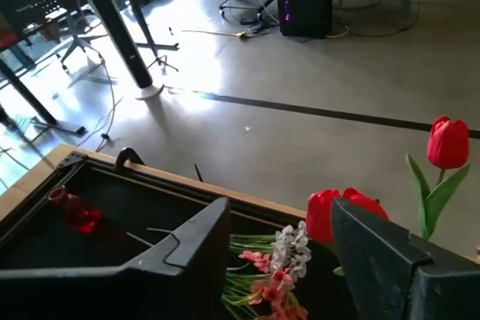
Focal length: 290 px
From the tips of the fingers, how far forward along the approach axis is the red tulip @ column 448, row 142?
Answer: The red tulip @ column 448, row 142: 140 millimeters.
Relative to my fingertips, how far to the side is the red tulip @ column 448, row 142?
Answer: That's 151 millimeters right.
